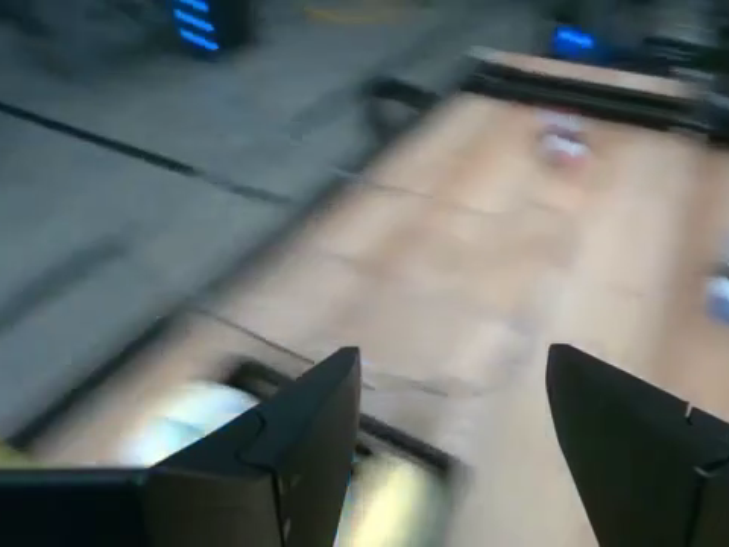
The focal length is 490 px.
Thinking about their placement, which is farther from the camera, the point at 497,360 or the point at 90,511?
the point at 497,360

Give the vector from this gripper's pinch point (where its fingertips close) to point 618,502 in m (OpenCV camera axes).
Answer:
(0.019, 0.016, -0.035)

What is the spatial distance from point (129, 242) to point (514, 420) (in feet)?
6.183

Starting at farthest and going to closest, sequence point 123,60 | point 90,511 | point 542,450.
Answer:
point 123,60, point 542,450, point 90,511

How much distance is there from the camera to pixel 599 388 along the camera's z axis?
79 millimetres

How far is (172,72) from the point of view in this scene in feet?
11.121

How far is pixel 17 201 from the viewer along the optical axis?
86.72 inches

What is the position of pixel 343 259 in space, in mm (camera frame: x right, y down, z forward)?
(-17, -13, 459)

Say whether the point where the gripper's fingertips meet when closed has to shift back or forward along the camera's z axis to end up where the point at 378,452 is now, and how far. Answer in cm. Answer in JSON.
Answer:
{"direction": "forward", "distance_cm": 15.7}

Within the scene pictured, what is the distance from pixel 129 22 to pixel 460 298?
3.850 meters

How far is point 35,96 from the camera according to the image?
309.3 centimetres

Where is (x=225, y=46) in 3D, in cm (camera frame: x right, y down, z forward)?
(-94.1, -155.7, 348.2)

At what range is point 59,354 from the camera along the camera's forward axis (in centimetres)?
152.4

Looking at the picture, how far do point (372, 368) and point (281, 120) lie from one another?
2.517 meters

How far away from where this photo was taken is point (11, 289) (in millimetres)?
1762

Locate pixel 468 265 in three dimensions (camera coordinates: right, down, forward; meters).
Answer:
(0.095, -0.008, 0.440)

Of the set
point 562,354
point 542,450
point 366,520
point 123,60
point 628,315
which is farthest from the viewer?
point 123,60

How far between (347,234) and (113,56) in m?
3.677

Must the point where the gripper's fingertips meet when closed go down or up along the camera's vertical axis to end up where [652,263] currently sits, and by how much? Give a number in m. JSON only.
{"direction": "up", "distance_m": 0.029}

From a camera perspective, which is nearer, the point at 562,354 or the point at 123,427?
the point at 562,354

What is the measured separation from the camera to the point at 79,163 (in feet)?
7.995

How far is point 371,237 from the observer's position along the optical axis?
48.1 cm

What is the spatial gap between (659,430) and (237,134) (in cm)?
270.6

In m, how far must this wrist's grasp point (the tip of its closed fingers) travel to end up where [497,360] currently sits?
0.264

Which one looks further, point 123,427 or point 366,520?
point 123,427

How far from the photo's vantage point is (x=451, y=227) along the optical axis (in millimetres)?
485

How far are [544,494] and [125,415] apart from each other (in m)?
0.279
